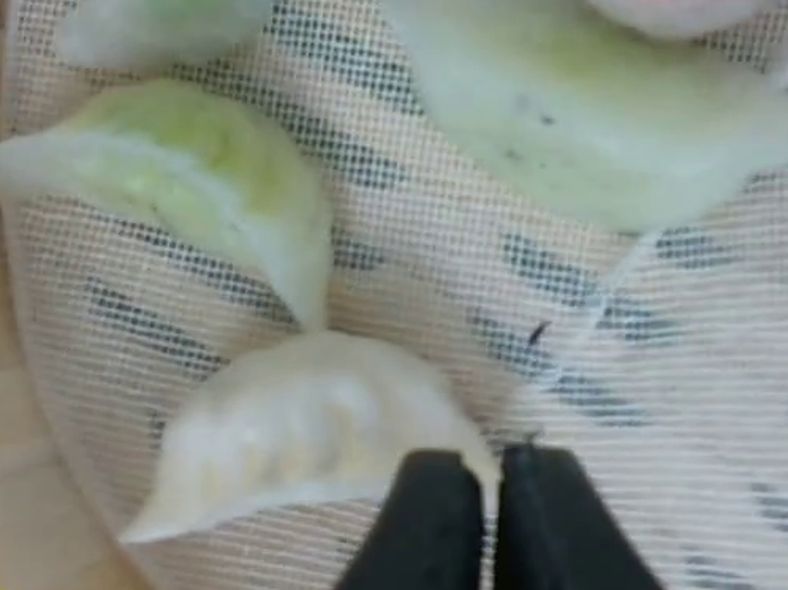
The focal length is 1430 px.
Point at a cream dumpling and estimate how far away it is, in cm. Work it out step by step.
Pixel: (288, 426)
Edge pixels: (160, 442), (467, 416)
Size in pixels = √((467 − 160)² + (442 − 416)²) = 308 px
Actual size ≈ 4.5 cm
Depth = focal length × actual size / size in pixels = 1430 × 4.5 / 308 = 20.9 cm
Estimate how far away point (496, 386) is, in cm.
21.1
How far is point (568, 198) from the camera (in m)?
0.208
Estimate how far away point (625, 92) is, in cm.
19.7
